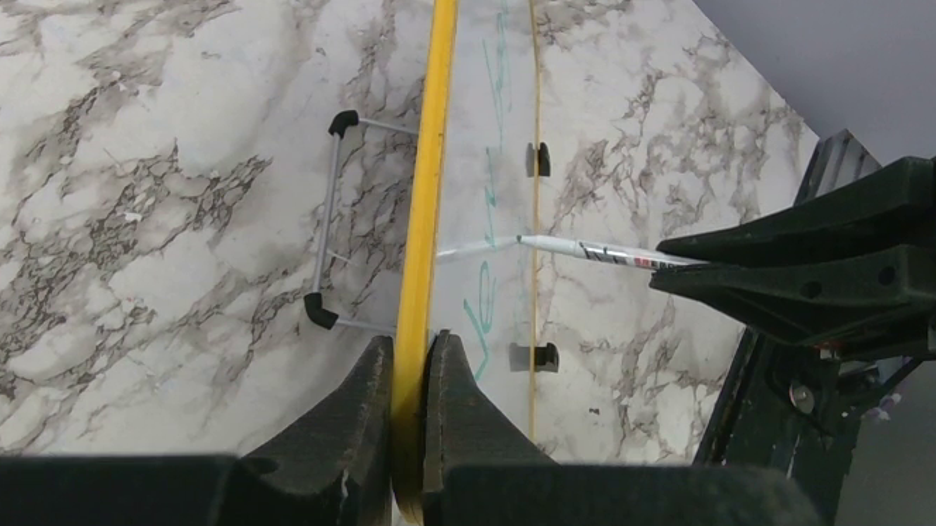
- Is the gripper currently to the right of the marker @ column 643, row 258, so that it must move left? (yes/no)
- No.
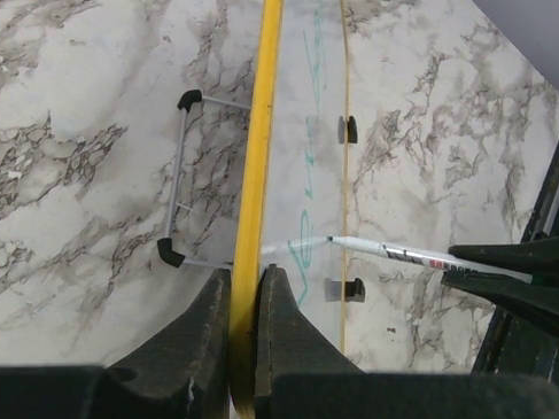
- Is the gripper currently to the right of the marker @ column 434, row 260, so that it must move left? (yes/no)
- No.
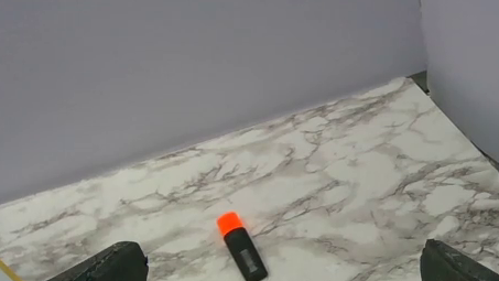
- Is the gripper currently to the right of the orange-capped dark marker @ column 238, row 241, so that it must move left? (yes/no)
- Yes.
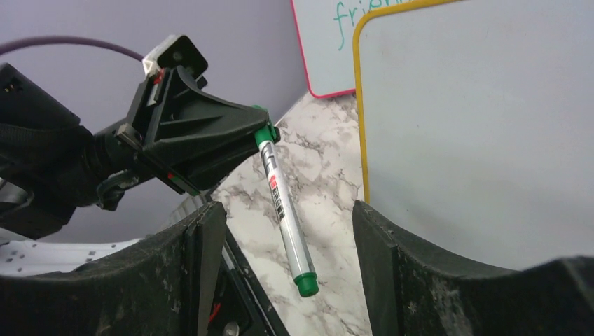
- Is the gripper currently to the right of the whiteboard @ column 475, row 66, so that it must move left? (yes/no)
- No.
